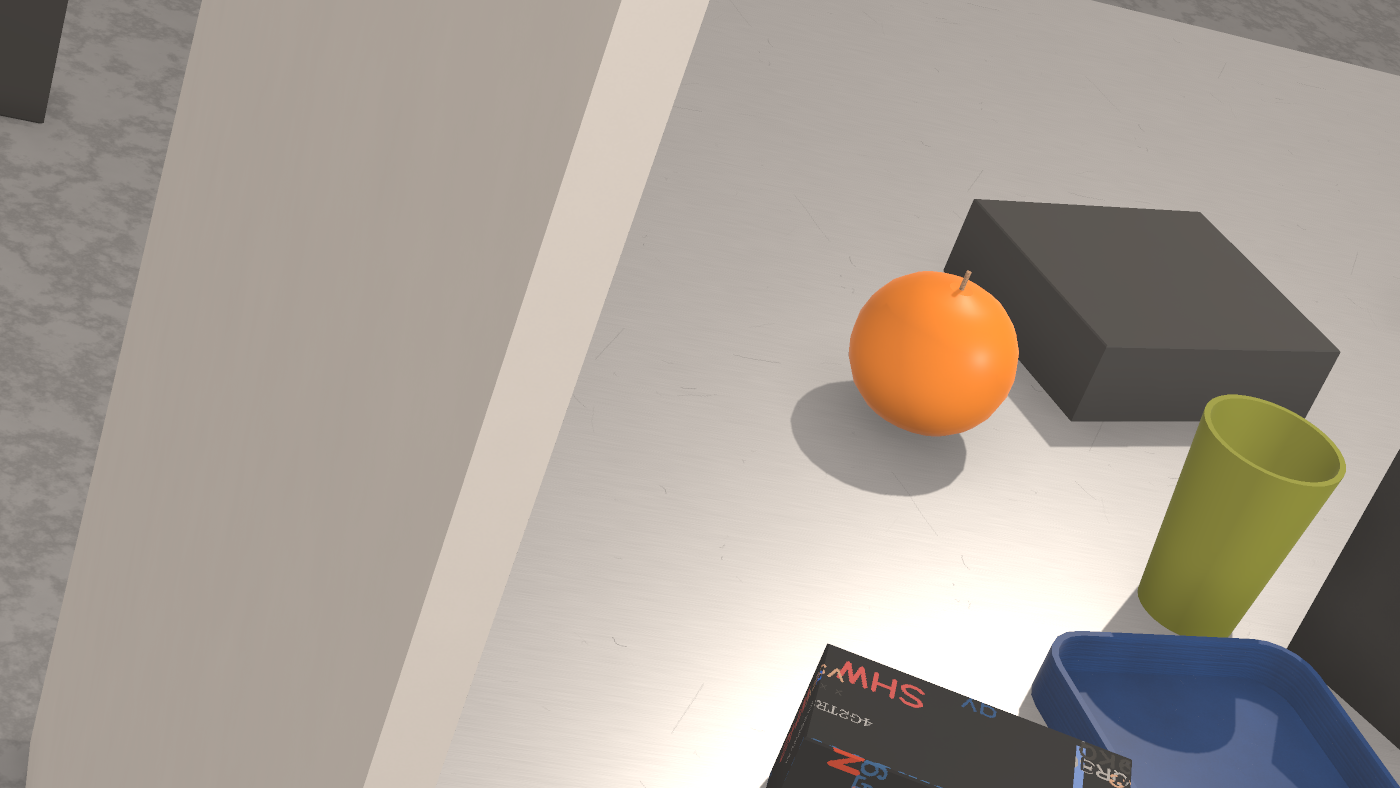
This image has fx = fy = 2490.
<question>What distance separates the box near (1139, 311) from the camera (feet)?</question>
<answer>4.3 feet</answer>
<question>Is it more than 9 feet from the camera to the cup near (1236, 513)?</question>
<answer>No</answer>
<question>Say how far the point at (814, 738) is from the point at (1049, 165). Use feet.</question>
<answer>2.4 feet</answer>
<question>Need depth of the point at (63, 507) from the camera. Use feet.</question>
<answer>7.8 feet</answer>
<question>I'd like the distance from the camera to the point at (706, 225). Use feet.</question>
<answer>4.5 feet</answer>
<question>Depth ordering question: the point at (814, 738) in front of the point at (1233, 280) relative to the camera?</question>
<answer>Yes</answer>
<question>Judging from the image, how far is the cup near (1236, 513) from the point at (63, 507) (feet)?</question>
<answer>5.0 feet</answer>
<question>Is the gap between the camera and the point at (1049, 165) smaller than 4.1 feet?</question>
<answer>No</answer>
